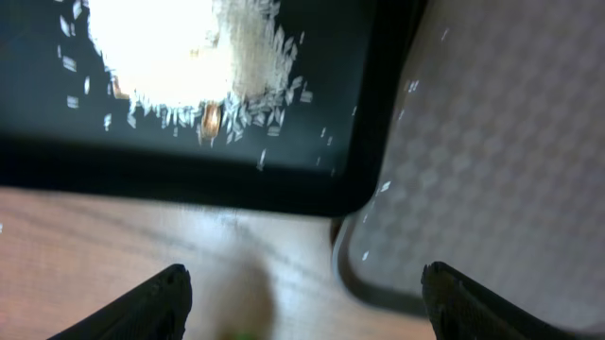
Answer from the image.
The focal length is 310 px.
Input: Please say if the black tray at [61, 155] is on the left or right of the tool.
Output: Left
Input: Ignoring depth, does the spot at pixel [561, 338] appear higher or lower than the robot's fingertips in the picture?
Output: Lower
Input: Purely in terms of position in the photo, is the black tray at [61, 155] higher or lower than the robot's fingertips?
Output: Higher
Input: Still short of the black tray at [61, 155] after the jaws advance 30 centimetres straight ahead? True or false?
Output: False
